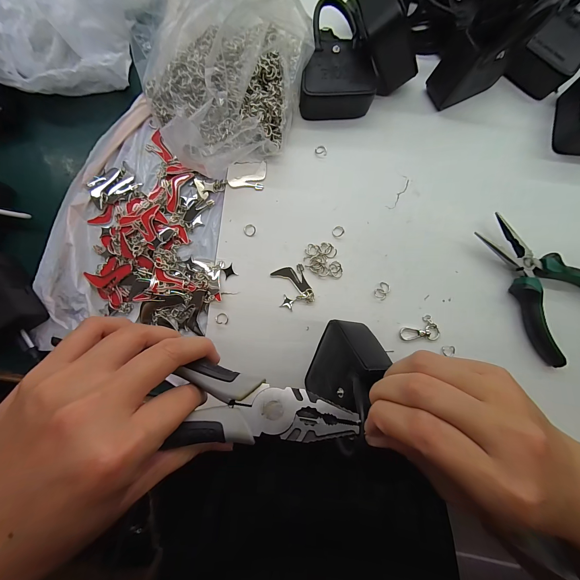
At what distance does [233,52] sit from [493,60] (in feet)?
0.833

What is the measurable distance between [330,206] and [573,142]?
0.269 meters

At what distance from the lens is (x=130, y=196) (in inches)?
10.88

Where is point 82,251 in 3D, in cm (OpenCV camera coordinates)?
(-20.8, -3.9, 26.2)

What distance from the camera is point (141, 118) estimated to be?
11.19 inches

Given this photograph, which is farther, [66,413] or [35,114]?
[35,114]

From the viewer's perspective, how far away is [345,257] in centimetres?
27.7

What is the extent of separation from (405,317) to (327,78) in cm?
25.2

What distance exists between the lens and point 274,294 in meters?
0.270

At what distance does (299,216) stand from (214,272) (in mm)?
107

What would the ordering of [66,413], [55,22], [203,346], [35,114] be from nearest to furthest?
1. [66,413]
2. [203,346]
3. [55,22]
4. [35,114]

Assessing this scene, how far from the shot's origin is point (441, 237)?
281mm

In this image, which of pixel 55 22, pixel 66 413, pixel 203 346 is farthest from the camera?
pixel 55 22

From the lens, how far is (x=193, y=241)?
27.5 centimetres

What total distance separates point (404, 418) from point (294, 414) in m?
0.062

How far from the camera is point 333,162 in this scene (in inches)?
11.38

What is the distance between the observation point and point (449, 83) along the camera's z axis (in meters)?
0.269

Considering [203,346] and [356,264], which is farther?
[356,264]

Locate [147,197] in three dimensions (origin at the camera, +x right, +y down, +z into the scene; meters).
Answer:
(-0.151, -0.097, 0.277)

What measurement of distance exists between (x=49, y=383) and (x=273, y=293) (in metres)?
0.180

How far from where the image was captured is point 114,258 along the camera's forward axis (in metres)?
0.264

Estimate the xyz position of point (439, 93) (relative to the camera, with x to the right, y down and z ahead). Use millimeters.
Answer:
(161, -212, 284)
